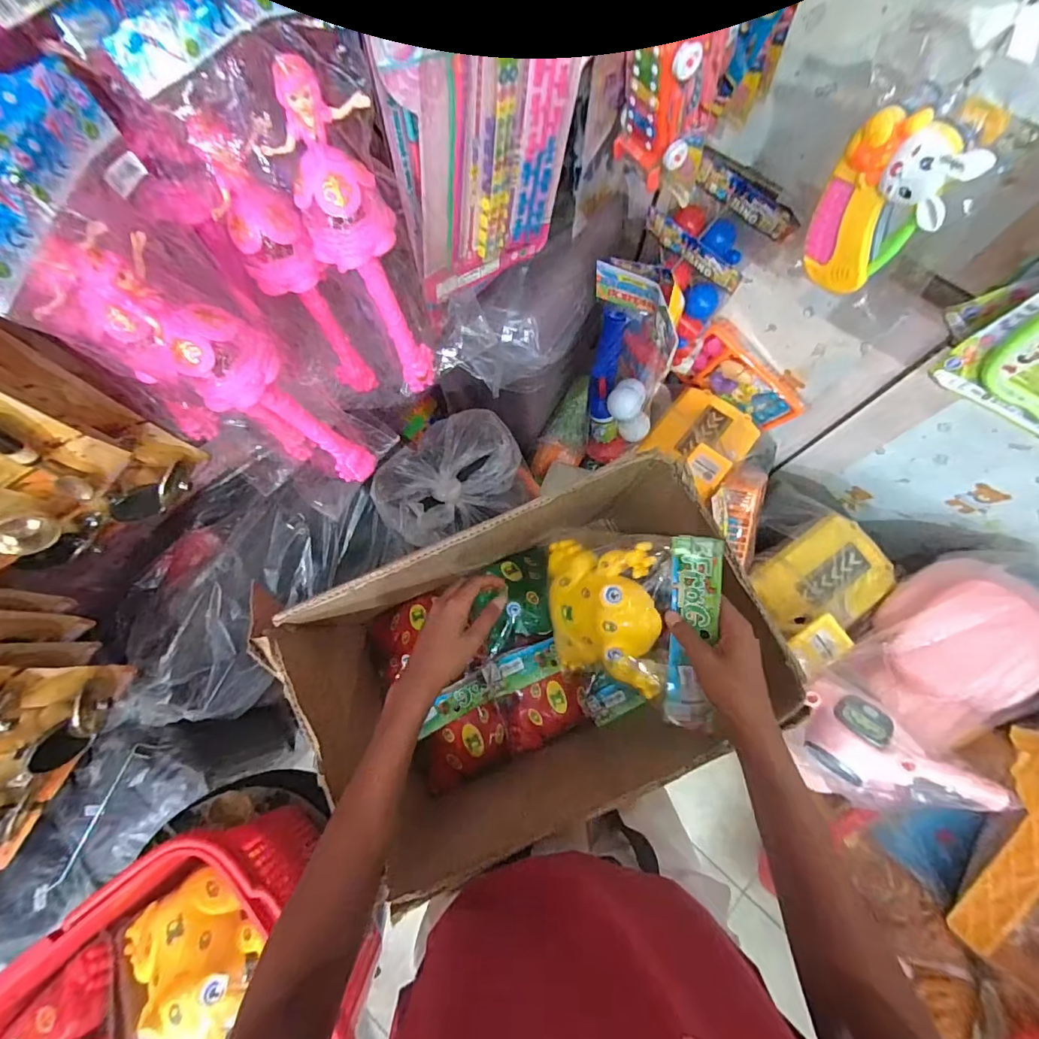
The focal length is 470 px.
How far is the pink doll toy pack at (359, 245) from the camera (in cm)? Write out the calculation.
Edges: (279, 53), (419, 393)
Actual size ≈ 37.9 cm
Size in the image = √((419 - 279)² + (393 - 53)²) = 368 px
Depth = focal length × actual size / size in the image = 470 × 37.9 / 368 = 48.4 cm
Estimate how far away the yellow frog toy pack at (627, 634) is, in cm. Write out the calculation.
Edges: (673, 536), (673, 725)
Actual size ≈ 20.5 cm
Size in the image = 725 - 536 = 189 px
Depth = focal length × actual size / size in the image = 470 × 20.5 / 189 = 51.0 cm
